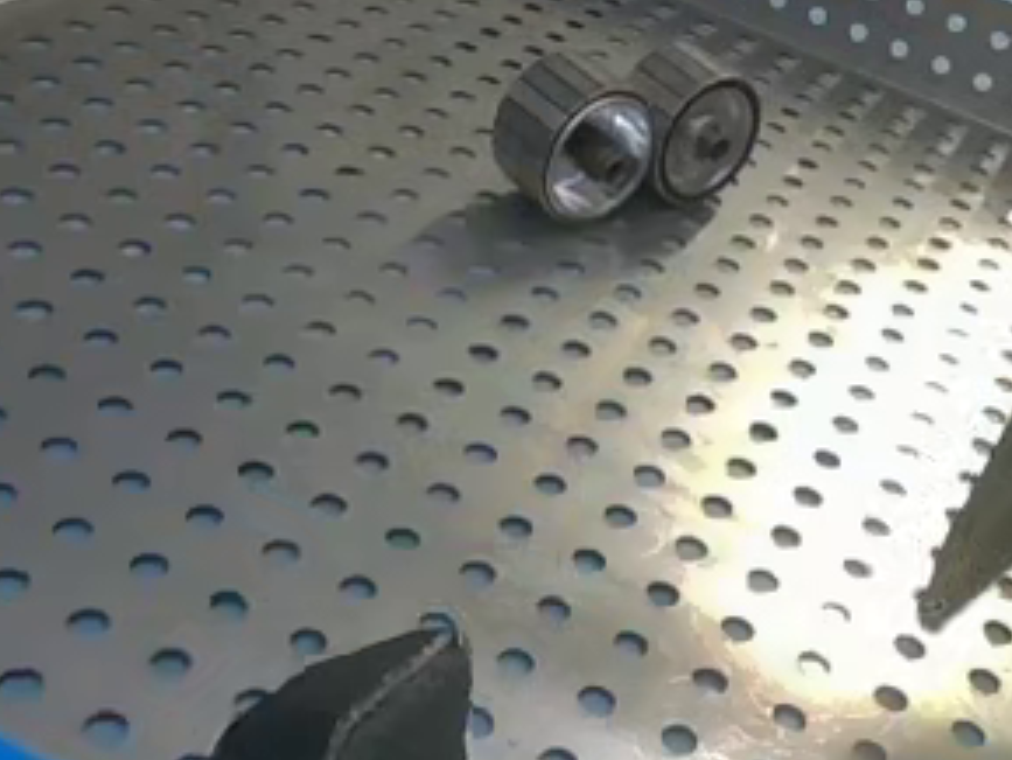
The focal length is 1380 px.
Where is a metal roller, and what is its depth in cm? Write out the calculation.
Position in the image: (576, 138)
Endpoints: (518, 80), (632, 194)
Size in pixels = √((632 - 518)² + (194 - 80)²) = 161 px
Real size ≈ 3.8 cm
Distance = focal length × real size / size in pixels = 1380 × 3.8 / 161 = 32.6 cm
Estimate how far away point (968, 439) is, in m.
0.31
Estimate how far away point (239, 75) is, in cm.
34.6
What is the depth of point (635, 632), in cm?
24.0
